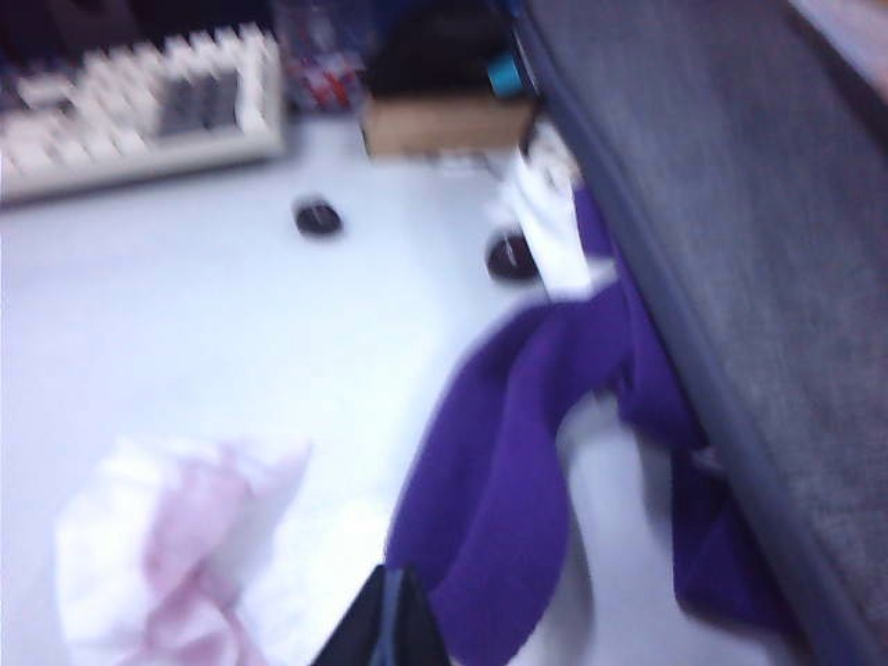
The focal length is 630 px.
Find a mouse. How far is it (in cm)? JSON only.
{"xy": [319, 218], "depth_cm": 38.0}
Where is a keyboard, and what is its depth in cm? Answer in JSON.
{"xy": [118, 114], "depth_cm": 45.4}
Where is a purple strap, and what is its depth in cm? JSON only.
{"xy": [482, 516], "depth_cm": 18.8}
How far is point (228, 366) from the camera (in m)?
0.306
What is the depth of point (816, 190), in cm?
23.1
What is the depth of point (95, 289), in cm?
36.6
